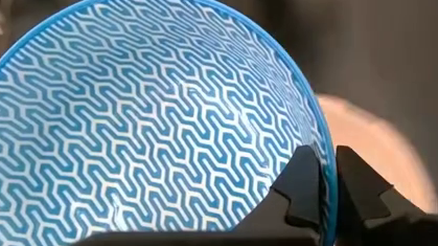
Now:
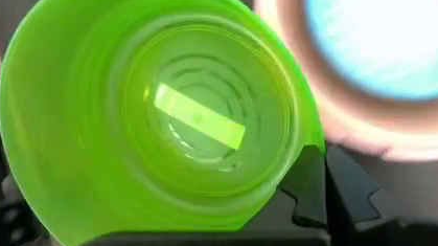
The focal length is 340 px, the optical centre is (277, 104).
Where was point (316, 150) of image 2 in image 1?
on the gripper
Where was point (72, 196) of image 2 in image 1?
out of view
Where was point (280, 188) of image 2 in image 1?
on the gripper
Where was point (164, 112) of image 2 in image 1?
out of view
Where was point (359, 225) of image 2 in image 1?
on the gripper
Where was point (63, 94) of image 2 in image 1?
out of view
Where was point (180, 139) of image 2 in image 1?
out of view
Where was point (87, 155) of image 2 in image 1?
out of view
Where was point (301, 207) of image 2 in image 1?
on the gripper
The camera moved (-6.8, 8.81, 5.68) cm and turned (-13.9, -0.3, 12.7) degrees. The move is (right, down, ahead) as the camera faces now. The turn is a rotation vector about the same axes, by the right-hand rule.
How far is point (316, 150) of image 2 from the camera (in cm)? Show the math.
Same point in image 1: it moves with the camera, so can't triangulate
Estimated depth ≈ 9.9 cm
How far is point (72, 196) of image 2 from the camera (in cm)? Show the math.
Same point in image 1: out of view, so can't triangulate
Estimated depth ≈ 14.2 cm
